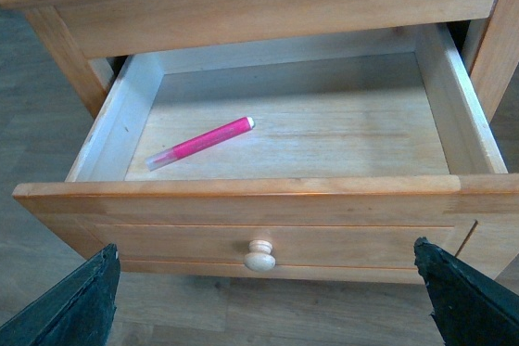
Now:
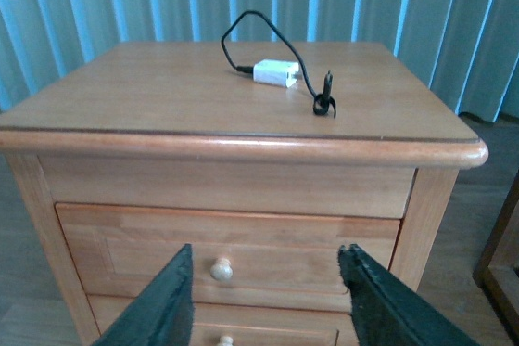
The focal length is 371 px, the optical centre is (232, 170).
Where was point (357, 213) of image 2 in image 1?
[429, 20]
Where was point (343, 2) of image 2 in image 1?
out of view
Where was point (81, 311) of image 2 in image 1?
hidden
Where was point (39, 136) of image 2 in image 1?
out of view
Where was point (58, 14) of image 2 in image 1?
out of view
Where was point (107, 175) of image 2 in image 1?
[133, 18]
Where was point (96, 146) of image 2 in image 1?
out of view
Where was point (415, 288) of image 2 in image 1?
[495, 107]
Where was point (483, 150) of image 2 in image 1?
out of view
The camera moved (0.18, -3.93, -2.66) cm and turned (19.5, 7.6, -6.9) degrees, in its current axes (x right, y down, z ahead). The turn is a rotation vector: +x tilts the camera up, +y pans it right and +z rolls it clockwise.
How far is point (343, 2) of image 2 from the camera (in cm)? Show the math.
In image 1: out of view, so can't triangulate
Depth ≈ 126.1 cm
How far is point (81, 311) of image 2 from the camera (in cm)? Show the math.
In image 1: hidden, so can't triangulate
Depth ≈ 50.8 cm
